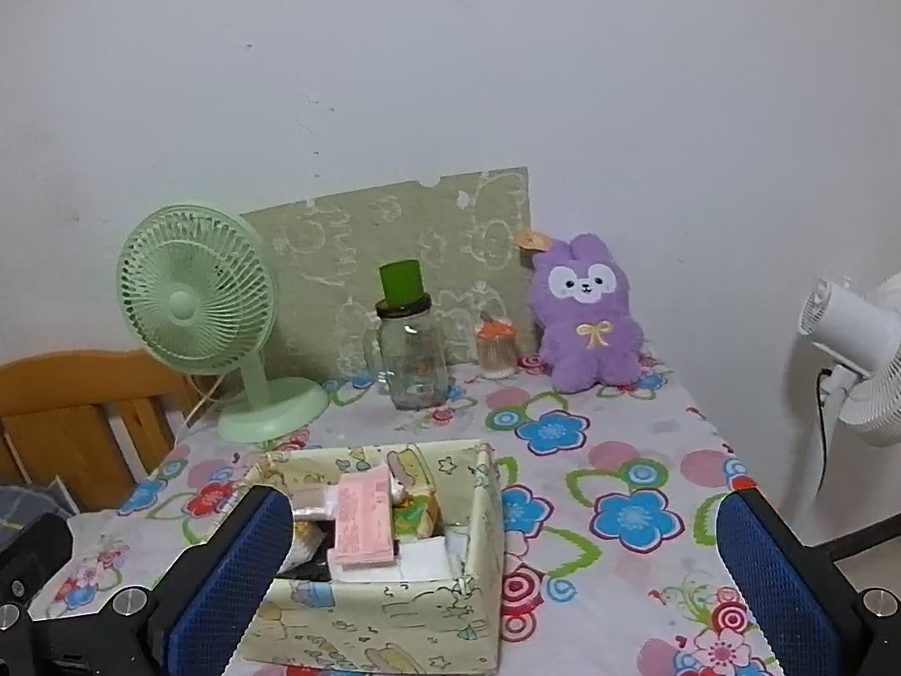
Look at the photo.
For the purple plushie located at (579, 287), the width is 11.9 cm.
As for the purple plushie located at (579, 287) and the pale yellow cartoon-print fabric box located at (440, 626), the farther away is the purple plushie.
